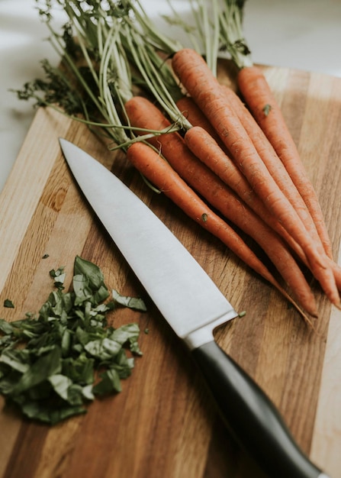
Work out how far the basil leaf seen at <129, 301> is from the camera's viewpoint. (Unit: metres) About 0.440 m.
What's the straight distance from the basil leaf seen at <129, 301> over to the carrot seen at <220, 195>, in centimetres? It comes to 9.5 cm.
